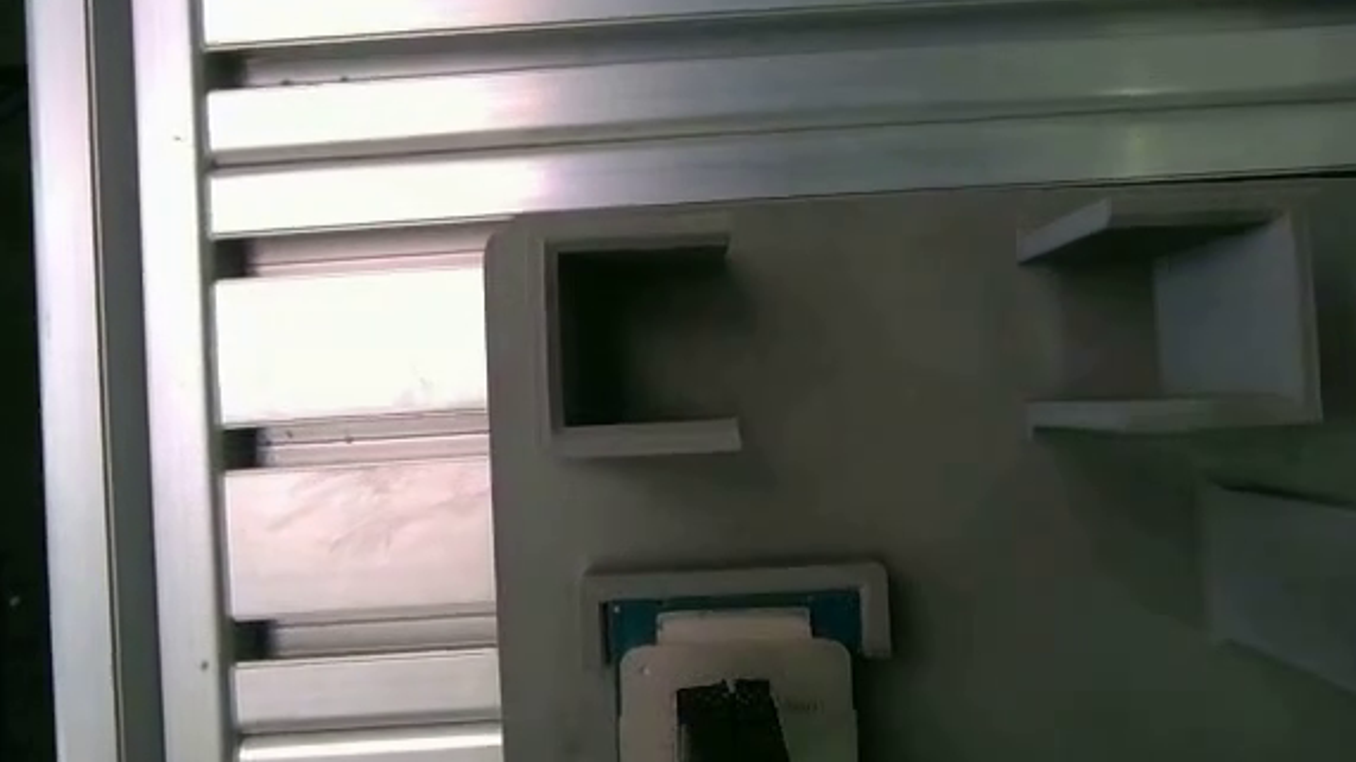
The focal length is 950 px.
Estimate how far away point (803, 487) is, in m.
0.188
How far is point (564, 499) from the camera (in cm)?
18.8
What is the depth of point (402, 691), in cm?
19.3
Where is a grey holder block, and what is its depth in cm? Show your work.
Pixel: (1188, 326)
Edge pixels: (1059, 320), (1315, 306)
Size in the image = √((1315 - 1059)² + (320 - 306)²) = 256 px
True size ≈ 4.7 cm
Distance = focal length · true size / size in the image = 950 · 4.7 / 256 = 17.4 cm
